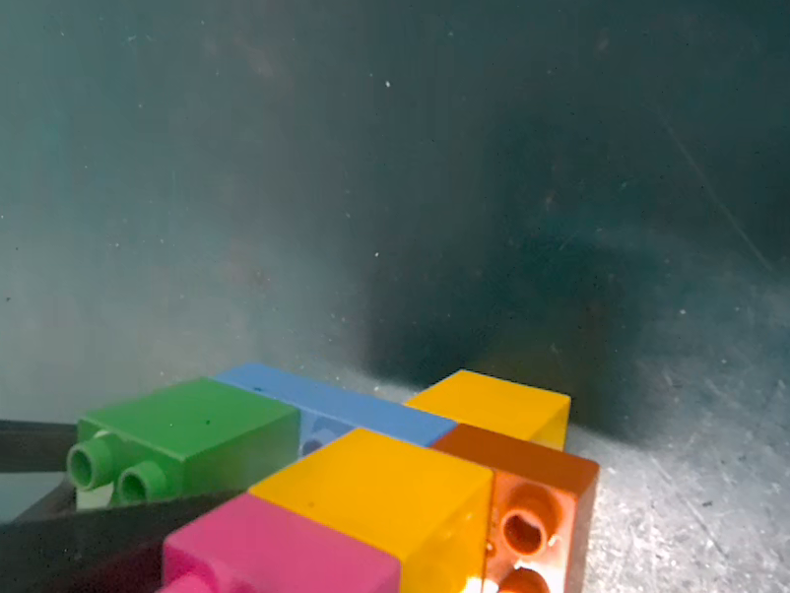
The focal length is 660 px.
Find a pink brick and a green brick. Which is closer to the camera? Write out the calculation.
Pink brick: pixel (278, 589), depth: about 9.0 cm
Green brick: pixel (199, 437), depth: about 14.2 cm
Compare the depths: 9.0 < 14.2
Answer: pink brick
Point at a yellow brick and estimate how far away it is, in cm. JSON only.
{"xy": [376, 487], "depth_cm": 11.7}
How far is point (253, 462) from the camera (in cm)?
14.8
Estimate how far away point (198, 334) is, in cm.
24.8
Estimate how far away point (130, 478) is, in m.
0.137
